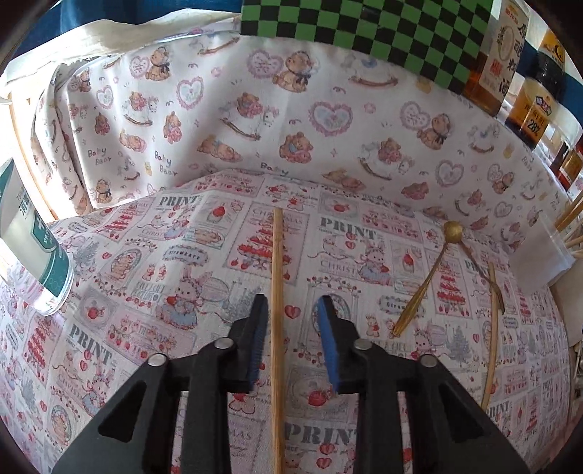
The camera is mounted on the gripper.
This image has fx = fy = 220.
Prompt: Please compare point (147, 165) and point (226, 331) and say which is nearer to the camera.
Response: point (226, 331)

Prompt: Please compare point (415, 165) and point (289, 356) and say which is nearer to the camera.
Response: point (289, 356)

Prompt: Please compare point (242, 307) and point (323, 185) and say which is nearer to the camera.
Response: point (242, 307)

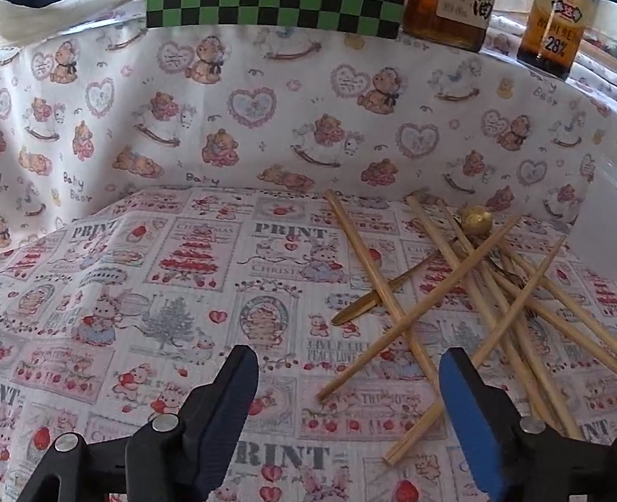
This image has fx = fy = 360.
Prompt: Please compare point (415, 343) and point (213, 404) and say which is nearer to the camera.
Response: point (213, 404)

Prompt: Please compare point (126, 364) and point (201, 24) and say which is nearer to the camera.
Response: point (126, 364)

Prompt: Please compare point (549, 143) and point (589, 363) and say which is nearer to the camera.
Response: point (589, 363)

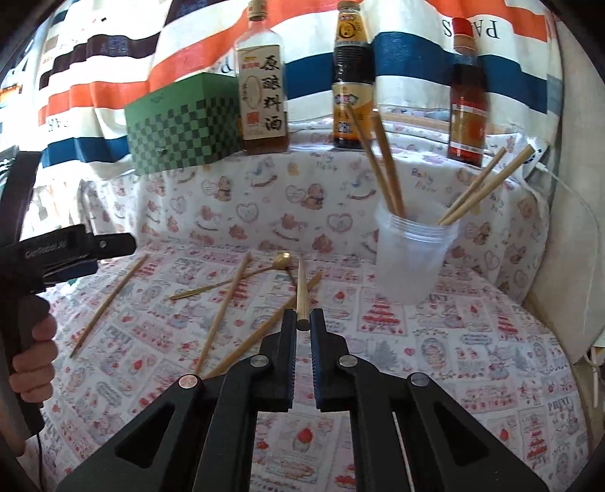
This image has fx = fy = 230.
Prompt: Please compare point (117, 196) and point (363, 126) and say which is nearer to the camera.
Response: point (363, 126)

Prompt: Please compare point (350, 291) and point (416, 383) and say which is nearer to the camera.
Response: point (416, 383)

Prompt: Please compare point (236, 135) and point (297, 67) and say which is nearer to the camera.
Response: point (297, 67)

